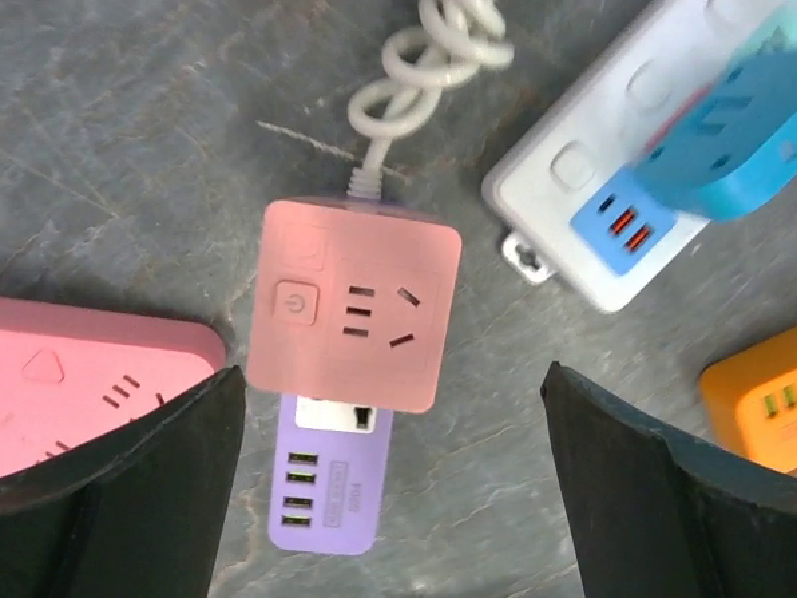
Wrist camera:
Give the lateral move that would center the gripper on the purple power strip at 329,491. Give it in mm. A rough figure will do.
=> left 31
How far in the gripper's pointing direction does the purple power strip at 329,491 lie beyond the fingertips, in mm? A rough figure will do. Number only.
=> 18
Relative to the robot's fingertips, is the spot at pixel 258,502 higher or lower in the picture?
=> lower
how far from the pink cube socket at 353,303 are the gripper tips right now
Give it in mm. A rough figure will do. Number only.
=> 33
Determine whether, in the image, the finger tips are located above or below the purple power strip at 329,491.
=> above
